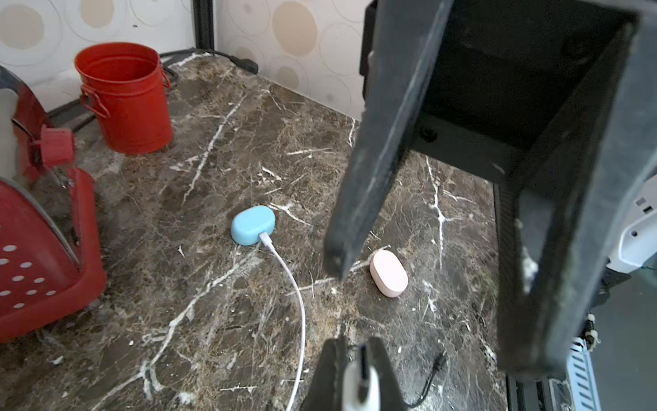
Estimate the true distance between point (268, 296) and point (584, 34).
about 37.6 cm

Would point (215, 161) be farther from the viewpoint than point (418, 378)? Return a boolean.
true

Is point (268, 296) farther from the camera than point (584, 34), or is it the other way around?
point (268, 296)

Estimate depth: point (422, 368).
about 37.7 cm

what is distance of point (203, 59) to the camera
about 66.3 cm

